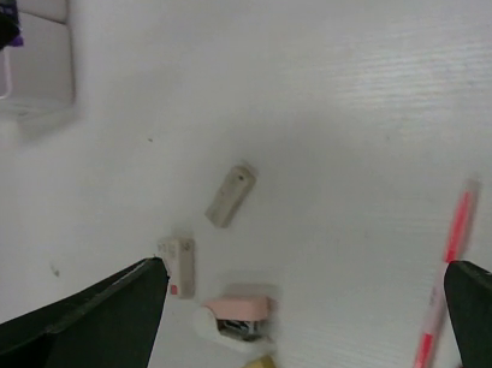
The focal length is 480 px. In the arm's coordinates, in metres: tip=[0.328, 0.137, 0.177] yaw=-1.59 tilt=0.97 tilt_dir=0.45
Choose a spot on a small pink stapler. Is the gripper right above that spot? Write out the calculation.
Small pink stapler: pixel (230, 320)
Going straight down, the gripper lands at: (463, 230)
Gap right in the image ≈ -0.182 m
Gap up in the image ≈ -0.080 m
Image right, in the arm's axes = (cos(yaw), sin(yaw)) = (cos(-1.59), sin(-1.59)) = (-0.019, -1.000)
Image up, in the arm's axes = (-sin(yaw), cos(yaw)) = (1.000, -0.019)
Move = gap right × image right + gap up × image up = -0.182 × (-0.019, -1.000) + (-0.080) × (1.000, -0.019) = (-0.077, 0.184) m
Goal = tip + move = (0.328, 0.137) + (-0.077, 0.184) = (0.251, 0.321) m
Length of the move = √((-0.077)² + 0.184²) = 0.199 m
Lined up (within 0.02 m)? 0.199 ≥ 0.02, so no
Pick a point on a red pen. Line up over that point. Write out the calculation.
Red pen: pixel (457, 241)
Going straight down, the gripper lands at: (463, 230)
Gap right in the image ≈ -0.004 m
Gap up in the image ≈ -0.007 m
Image right, in the arm's axes = (cos(yaw), sin(yaw)) = (cos(-1.59), sin(-1.59)) = (-0.019, -1.000)
Image up, in the arm's axes = (-sin(yaw), cos(yaw)) = (1.000, -0.019)
Move = gap right × image right + gap up × image up = -0.004 × (-0.019, -1.000) + (-0.007) × (1.000, -0.019) = (-0.007, 0.004) m
Goal = tip + move = (0.328, 0.137) + (-0.007, 0.004) = (0.321, 0.141) m
Length of the move = √((-0.007)² + 0.004²) = 0.008 m
Lined up before the move (within 0.02 m)? 0.008 < 0.02, so yes
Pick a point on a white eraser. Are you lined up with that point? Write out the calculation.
White eraser: pixel (238, 182)
Going straight down, the gripper lands at: (463, 230)
Gap right in the image ≈ -0.177 m
Gap up in the image ≈ 0.032 m
Image right, in the arm's axes = (cos(yaw), sin(yaw)) = (cos(-1.59), sin(-1.59)) = (-0.019, -1.000)
Image up, in the arm's axes = (-sin(yaw), cos(yaw)) = (1.000, -0.019)
Move = gap right × image right + gap up × image up = -0.177 × (-0.019, -1.000) + 0.032 × (1.000, -0.019) = (0.035, 0.176) m
Goal = tip + move = (0.328, 0.137) + (0.035, 0.176) = (0.363, 0.313) m
Length of the move = √(0.035² + 0.176²) = 0.179 m
Lined up (within 0.02 m)? 0.179 ≥ 0.02, so no
